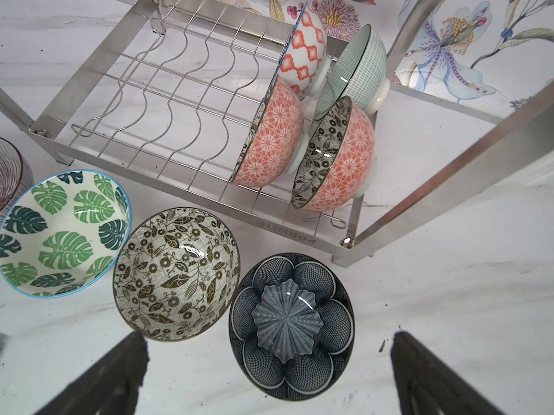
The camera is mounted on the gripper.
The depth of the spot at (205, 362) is 0.260 m.
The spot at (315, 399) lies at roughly 0.260 m from the camera.
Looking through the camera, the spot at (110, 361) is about 0.075 m away.
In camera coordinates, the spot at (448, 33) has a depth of 0.397 m.
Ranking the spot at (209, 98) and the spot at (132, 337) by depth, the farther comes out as the spot at (209, 98).
